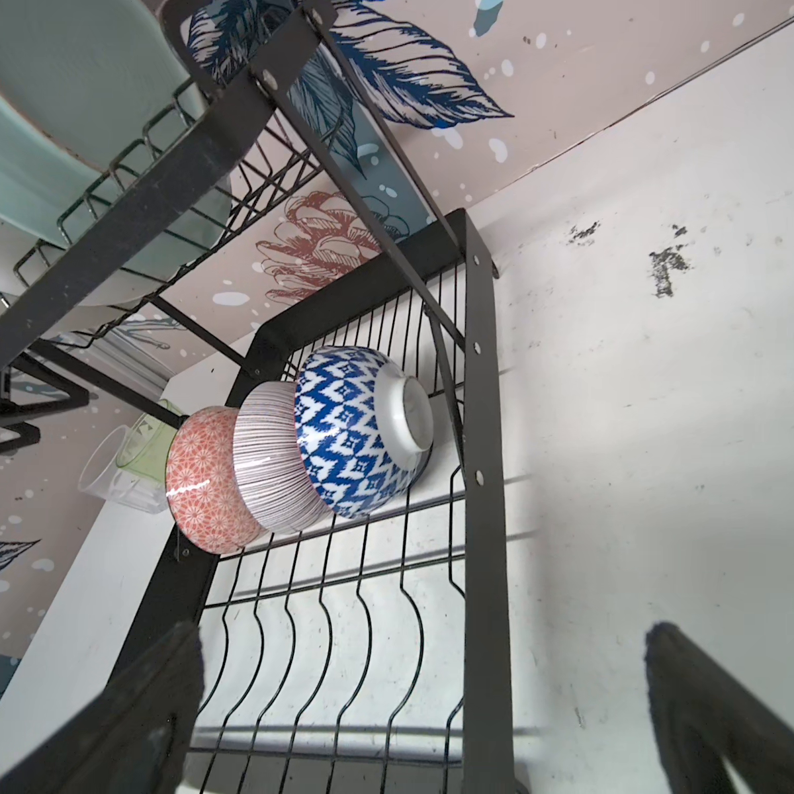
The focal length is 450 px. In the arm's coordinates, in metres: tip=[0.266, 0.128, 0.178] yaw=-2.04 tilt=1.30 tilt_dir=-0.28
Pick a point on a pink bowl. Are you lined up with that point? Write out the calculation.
Pink bowl: at (217, 522)
Where the gripper would land if lowered straight down: (637, 747)
Gap right in the picture ≈ -0.240 m
Gap up in the picture ≈ 0.140 m
Picture right, in the arm's axes = (cos(yaw), sin(yaw)) = (cos(-2.04), sin(-2.04)) = (-0.452, -0.892)
Picture up, in the arm's axes = (-sin(yaw), cos(yaw)) = (0.892, -0.452)
Move = gap right · picture right + gap up · picture up = -0.240 · (-0.452, -0.892) + 0.140 · (0.892, -0.452) = (0.233, 0.151) m
Target = tip + move = (0.266, 0.128) + (0.233, 0.151) = (0.499, 0.279) m
Distance to move = √(0.233² + 0.151²) = 0.278 m
Lined up (within 0.02 m)? 0.278 ≥ 0.02, so no
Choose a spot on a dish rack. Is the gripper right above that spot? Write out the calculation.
Dish rack: at (336, 613)
Where the gripper would land if lowered straight down: (637, 747)
Gap right in the picture ≈ -0.170 m
Gap up in the picture ≈ 0.082 m
Picture right, in the arm's axes = (cos(yaw), sin(yaw)) = (cos(-2.04), sin(-2.04)) = (-0.452, -0.892)
Picture up, in the arm's axes = (-sin(yaw), cos(yaw)) = (0.892, -0.452)
Move = gap right · picture right + gap up · picture up = -0.170 · (-0.452, -0.892) + 0.082 · (0.892, -0.452) = (0.150, 0.115) m
Target = tip + move = (0.266, 0.128) + (0.150, 0.115) = (0.416, 0.243) m
Distance to move = √(0.150² + 0.115²) = 0.189 m
Lined up (within 0.02 m)? 0.189 ≥ 0.02, so no
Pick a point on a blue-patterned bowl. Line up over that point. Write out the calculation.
Blue-patterned bowl: at (362, 409)
Where the gripper would land if lowered straight down: (637, 747)
Gap right in the picture ≈ -0.084 m
Gap up in the picture ≈ 0.152 m
Picture right, in the arm's axes = (cos(yaw), sin(yaw)) = (cos(-2.04), sin(-2.04)) = (-0.452, -0.892)
Picture up, in the arm's axes = (-sin(yaw), cos(yaw)) = (0.892, -0.452)
Move = gap right · picture right + gap up · picture up = -0.084 · (-0.452, -0.892) + 0.152 · (0.892, -0.452) = (0.174, 0.006) m
Target = tip + move = (0.266, 0.128) + (0.174, 0.006) = (0.440, 0.134) m
Distance to move = √(0.174² + 0.006²) = 0.174 m
Lined up before the move (within 0.02 m)? 0.174 ≥ 0.02, so no
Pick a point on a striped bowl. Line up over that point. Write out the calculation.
Striped bowl: at (278, 494)
Where the gripper would land if lowered straight down: (637, 747)
Gap right in the picture ≈ -0.170 m
Gap up in the picture ≈ 0.136 m
Picture right, in the arm's axes = (cos(yaw), sin(yaw)) = (cos(-2.04), sin(-2.04)) = (-0.452, -0.892)
Picture up, in the arm's axes = (-sin(yaw), cos(yaw)) = (0.892, -0.452)
Move = gap right · picture right + gap up · picture up = -0.170 · (-0.452, -0.892) + 0.136 · (0.892, -0.452) = (0.198, 0.090) m
Target = tip + move = (0.266, 0.128) + (0.198, 0.090) = (0.464, 0.218) m
Distance to move = √(0.198² + 0.090²) = 0.217 m
Lined up before the move (within 0.02 m)? 0.217 ≥ 0.02, so no
